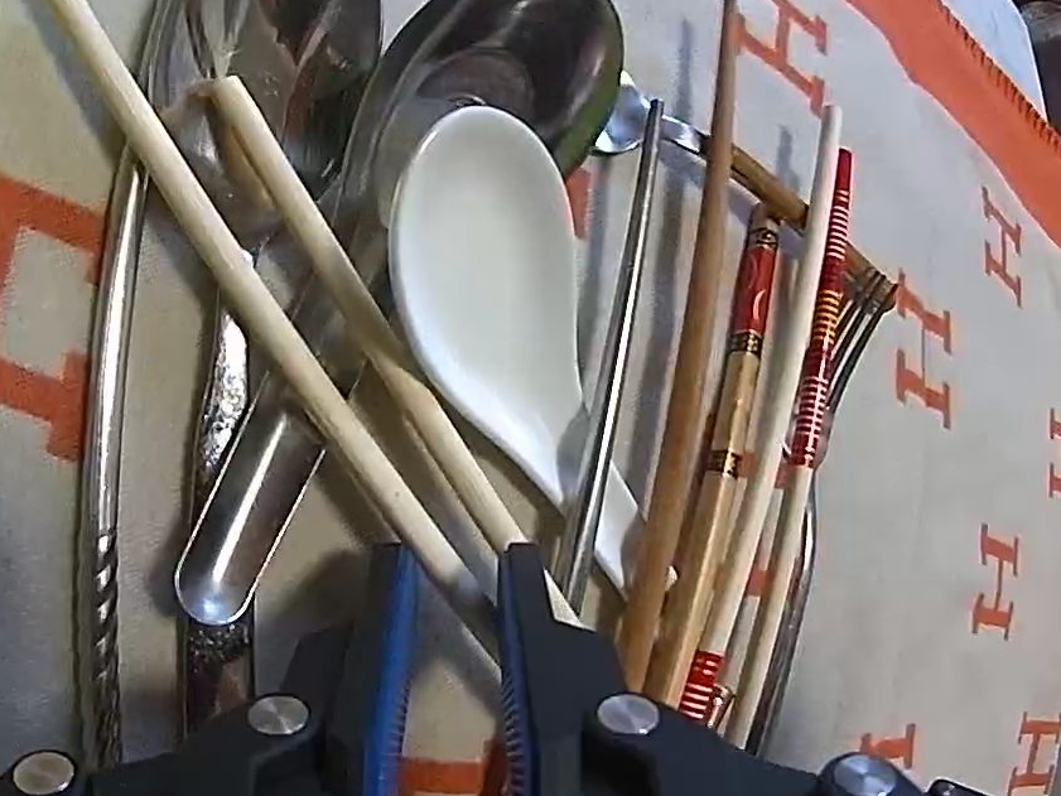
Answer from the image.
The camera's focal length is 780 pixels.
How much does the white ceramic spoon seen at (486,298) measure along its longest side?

About 5.7 centimetres, I think.

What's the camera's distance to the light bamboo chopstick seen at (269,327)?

Its depth is about 12.0 centimetres.

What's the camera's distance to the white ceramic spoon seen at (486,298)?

13.0 centimetres from the camera.

